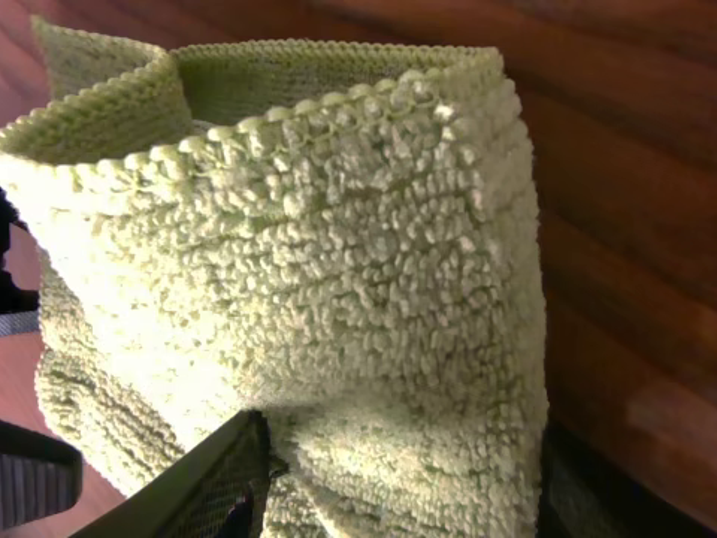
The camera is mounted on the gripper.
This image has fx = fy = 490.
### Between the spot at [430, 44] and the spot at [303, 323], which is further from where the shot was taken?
The spot at [430, 44].

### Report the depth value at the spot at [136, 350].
Roughly 9.6 cm.

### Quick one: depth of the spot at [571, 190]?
Roughly 8.6 cm.

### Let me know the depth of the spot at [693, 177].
Roughly 7.4 cm.

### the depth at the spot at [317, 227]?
Roughly 7.1 cm.

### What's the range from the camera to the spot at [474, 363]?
Roughly 7.5 cm.

